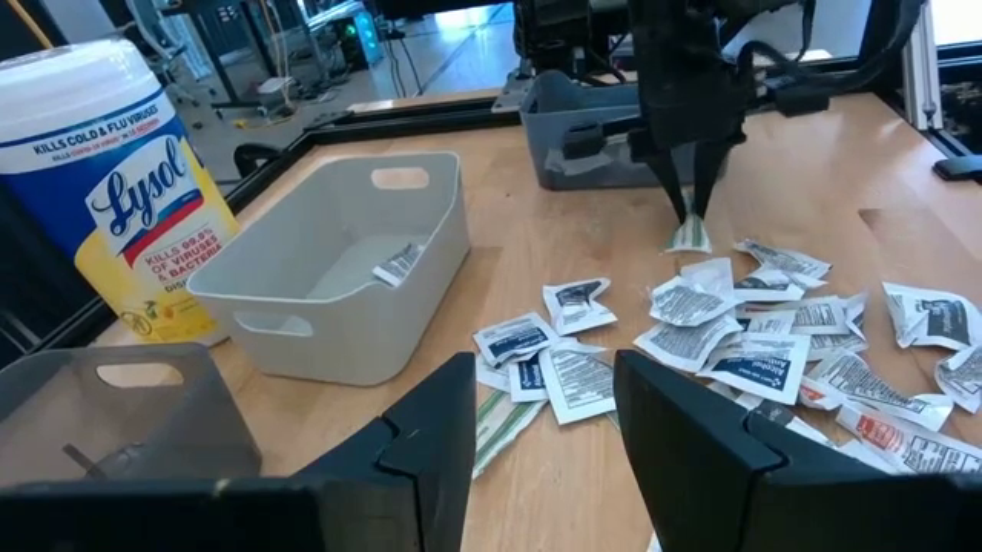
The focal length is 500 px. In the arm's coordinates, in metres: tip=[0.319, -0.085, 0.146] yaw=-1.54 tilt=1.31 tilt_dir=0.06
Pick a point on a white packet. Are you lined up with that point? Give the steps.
White packet: at (577, 315)
Where the gripper would land if lowered straight down: below the image
Offset right in the image: about 0.029 m
Offset up in the image: about 0.181 m
Image right, in the arm's axes = (cos(yaw), sin(yaw)) = (cos(-1.54), sin(-1.54)) = (0.031, -1.000)
Image up, in the arm's axes = (-sin(yaw), cos(yaw)) = (1.000, 0.031)
Move = offset right * image right + offset up * image up = 0.029 * (0.031, -1.000) + 0.181 * (1.000, 0.031) = (0.182, -0.023) m
New position = tip + move = (0.319, -0.085) + (0.182, -0.023) = (0.501, -0.108) m
Distance to move = sqrt(0.182^2 + (-0.023)^2) = 0.183 m
Lined up (within 0.02 m)? 0.183 >= 0.02, so no
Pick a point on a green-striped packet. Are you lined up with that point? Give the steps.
Green-striped packet: at (507, 416)
Where the gripper would land if lowered straight down: below the image
Offset right in the image: about -0.021 m
Offset up in the image: about 0.109 m
Image right, in the arm's axes = (cos(yaw), sin(yaw)) = (cos(-1.54), sin(-1.54)) = (0.031, -1.000)
Image up, in the arm's axes = (-sin(yaw), cos(yaw)) = (1.000, 0.031)
Move = offset right * image right + offset up * image up = -0.021 * (0.031, -1.000) + 0.109 * (1.000, 0.031) = (0.108, 0.024) m
New position = tip + move = (0.319, -0.085) + (0.108, 0.024) = (0.427, -0.061) m
Distance to move = sqrt(0.108^2 + 0.024^2) = 0.111 m
Lined up (within 0.02 m)? 0.111 >= 0.02, so no
